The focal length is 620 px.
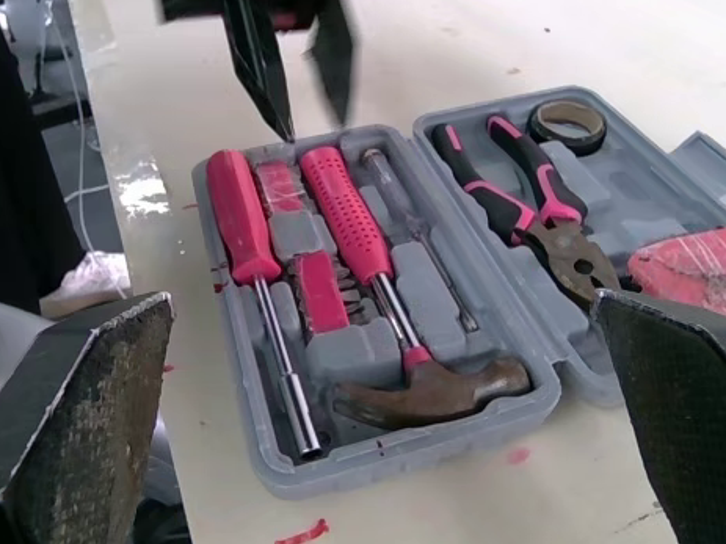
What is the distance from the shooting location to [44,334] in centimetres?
7.1

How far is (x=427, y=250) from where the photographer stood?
29.6cm

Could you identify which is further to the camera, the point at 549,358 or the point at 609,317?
the point at 549,358

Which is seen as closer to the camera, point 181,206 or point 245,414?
point 245,414

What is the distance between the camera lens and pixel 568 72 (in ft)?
1.479

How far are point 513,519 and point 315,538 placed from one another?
71mm

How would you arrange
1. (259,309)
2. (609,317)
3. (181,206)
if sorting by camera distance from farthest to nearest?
(181,206) → (259,309) → (609,317)

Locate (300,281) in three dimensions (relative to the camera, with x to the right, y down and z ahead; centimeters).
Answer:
(-2.8, 0.4, 27.5)

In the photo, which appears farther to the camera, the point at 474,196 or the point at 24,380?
the point at 474,196

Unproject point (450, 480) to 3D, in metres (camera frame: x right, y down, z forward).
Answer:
(0.033, 0.078, 0.232)

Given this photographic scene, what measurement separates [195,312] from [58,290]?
909 mm

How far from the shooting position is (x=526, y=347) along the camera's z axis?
25.0 cm

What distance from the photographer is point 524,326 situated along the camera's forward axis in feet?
0.839

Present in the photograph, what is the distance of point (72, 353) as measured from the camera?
2.66 inches

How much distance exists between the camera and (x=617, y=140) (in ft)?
1.185

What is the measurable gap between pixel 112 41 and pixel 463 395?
423mm

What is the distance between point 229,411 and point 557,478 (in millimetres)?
131

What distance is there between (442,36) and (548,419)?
34.1cm

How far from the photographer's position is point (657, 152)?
34.0 centimetres

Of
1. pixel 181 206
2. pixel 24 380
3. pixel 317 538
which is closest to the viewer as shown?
pixel 24 380

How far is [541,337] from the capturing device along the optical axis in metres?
0.257

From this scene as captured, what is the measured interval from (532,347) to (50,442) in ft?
0.701

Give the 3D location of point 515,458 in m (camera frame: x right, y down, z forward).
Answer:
(0.058, 0.072, 0.239)
